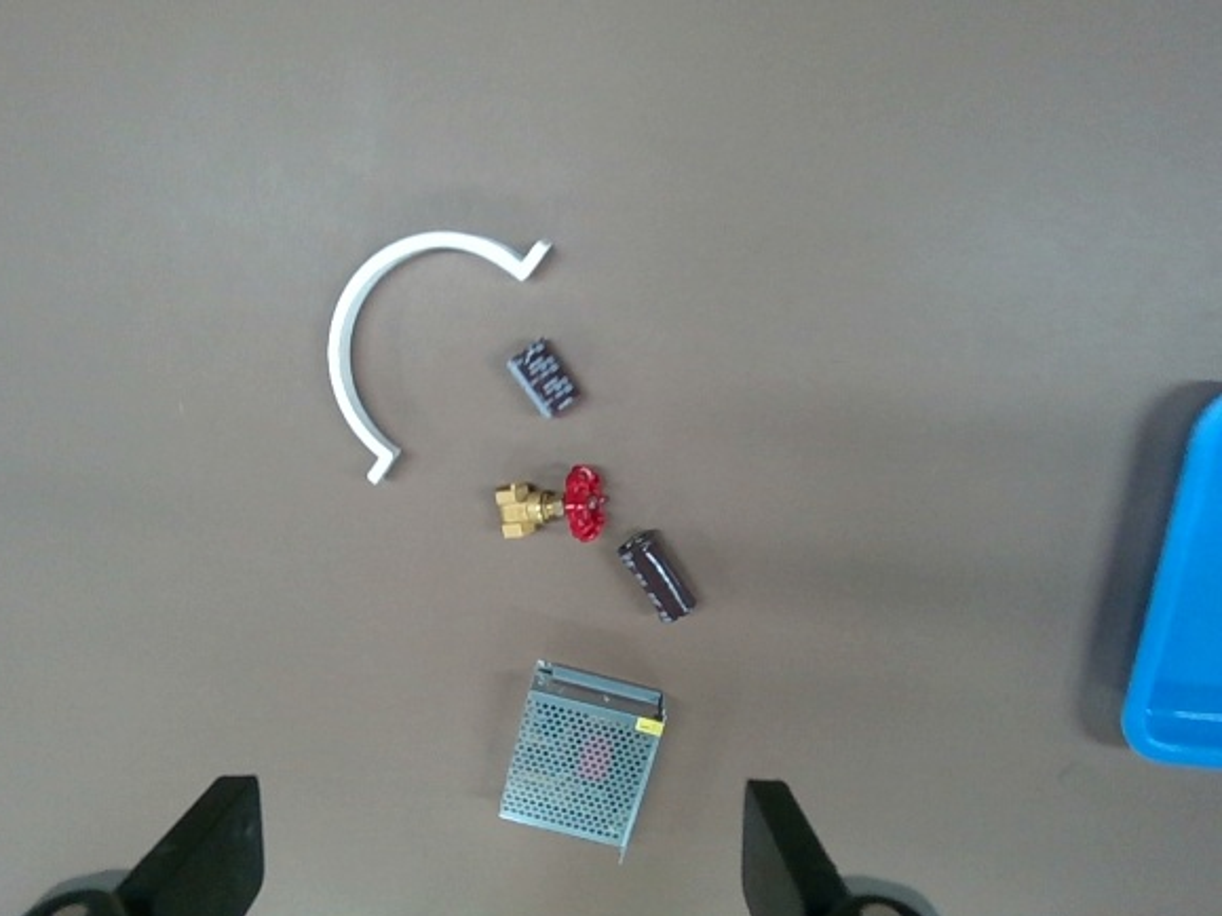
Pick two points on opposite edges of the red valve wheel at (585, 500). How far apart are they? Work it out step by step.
Physical size: about 5.1 cm
Edges: (585, 465), (585, 541)
Size in the image = 541 - 465 = 76 px
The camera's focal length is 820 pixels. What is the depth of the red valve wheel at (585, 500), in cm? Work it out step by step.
Depth = focal length * physical size / size in the image = 820 * 5.1 / 76 = 55.0 cm
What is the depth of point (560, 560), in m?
0.600
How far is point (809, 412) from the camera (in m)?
0.557
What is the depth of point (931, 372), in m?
0.544
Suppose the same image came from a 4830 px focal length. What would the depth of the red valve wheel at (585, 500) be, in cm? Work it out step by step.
Depth = focal length * physical size / size in the image = 4830 * 5.1 / 76 = 324.1 cm
